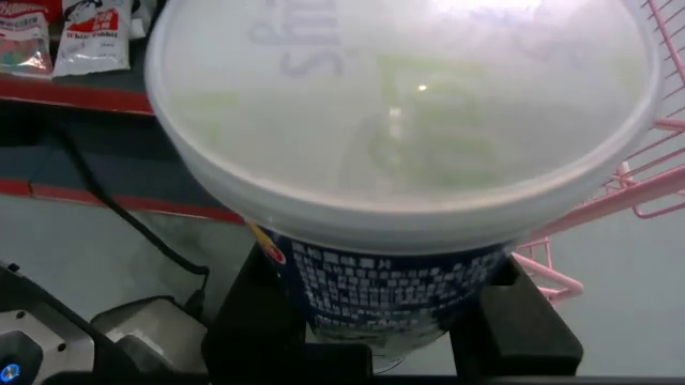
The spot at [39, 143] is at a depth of 1046 mm.
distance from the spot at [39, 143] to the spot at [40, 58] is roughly 542 mm
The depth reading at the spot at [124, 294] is 959 mm.
